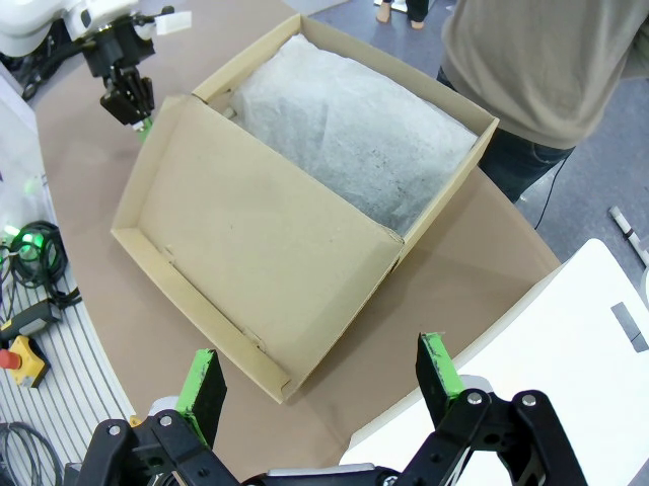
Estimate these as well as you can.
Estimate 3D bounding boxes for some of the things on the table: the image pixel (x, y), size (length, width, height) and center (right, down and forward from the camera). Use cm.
open cardboard box: [268, 262]; [42.6, 34.9, 11.4]; [-4.3, -8.4, 44.9] cm

